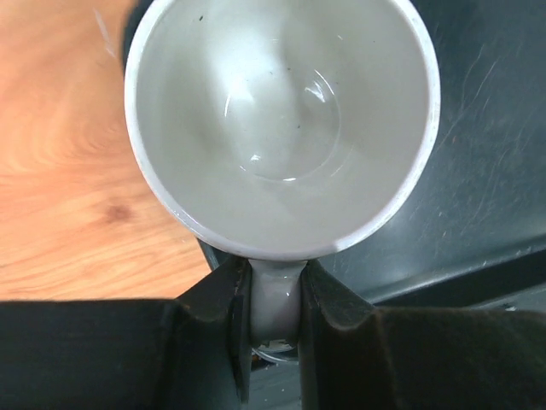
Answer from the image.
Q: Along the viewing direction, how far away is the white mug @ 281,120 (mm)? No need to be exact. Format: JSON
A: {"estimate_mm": 147}
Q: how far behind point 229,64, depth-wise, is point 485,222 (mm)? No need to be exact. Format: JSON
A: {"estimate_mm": 101}
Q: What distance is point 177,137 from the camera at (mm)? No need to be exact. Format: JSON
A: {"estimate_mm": 105}
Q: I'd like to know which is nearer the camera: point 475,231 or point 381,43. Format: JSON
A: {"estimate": "point 381,43"}
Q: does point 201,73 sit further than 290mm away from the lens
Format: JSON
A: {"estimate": false}
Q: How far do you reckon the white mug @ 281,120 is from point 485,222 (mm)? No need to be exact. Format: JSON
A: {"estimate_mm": 172}
